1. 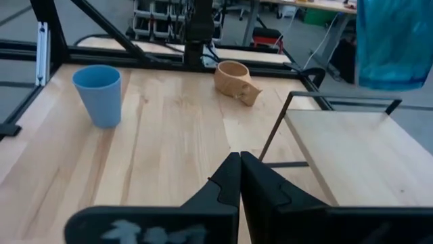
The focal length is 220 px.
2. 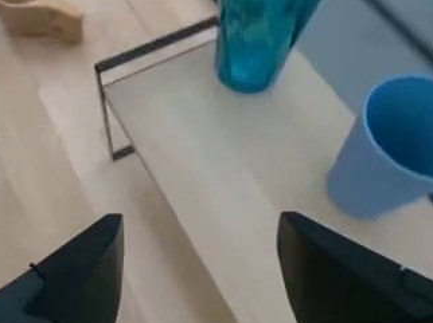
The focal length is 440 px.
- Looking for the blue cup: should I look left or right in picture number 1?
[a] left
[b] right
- a
